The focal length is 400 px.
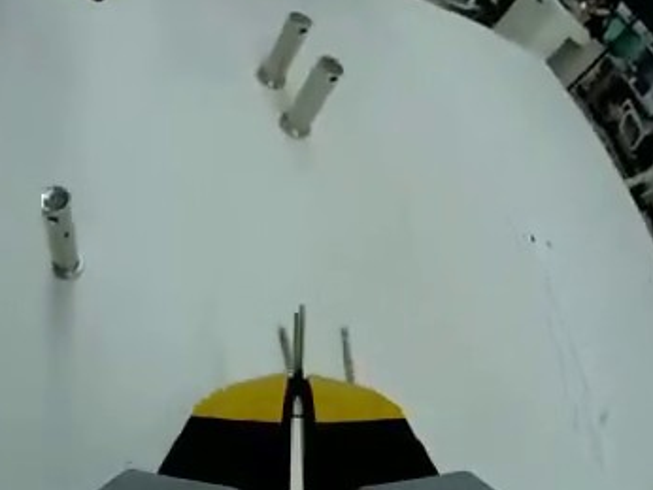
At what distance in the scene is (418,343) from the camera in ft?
0.861

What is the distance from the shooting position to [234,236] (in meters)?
0.235

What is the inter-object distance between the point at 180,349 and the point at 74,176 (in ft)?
0.389

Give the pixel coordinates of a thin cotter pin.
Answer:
[299, 332]

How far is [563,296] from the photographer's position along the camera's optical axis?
380 mm

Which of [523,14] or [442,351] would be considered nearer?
[442,351]

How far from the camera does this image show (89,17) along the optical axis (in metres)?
0.256

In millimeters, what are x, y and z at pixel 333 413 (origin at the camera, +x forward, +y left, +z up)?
(93, -3, -42)

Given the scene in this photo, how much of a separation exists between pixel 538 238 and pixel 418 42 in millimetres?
308

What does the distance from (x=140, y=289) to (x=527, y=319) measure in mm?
315

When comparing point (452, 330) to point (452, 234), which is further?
point (452, 234)

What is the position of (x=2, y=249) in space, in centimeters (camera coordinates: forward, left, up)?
(16.1, 16.8, -0.7)

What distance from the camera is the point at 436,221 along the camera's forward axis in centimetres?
32.9

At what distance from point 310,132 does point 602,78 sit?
487.4 centimetres

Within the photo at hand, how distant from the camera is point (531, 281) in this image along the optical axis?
360 millimetres

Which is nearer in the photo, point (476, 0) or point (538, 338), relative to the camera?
point (538, 338)

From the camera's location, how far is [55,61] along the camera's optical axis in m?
0.224

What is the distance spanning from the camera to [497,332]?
0.304 m
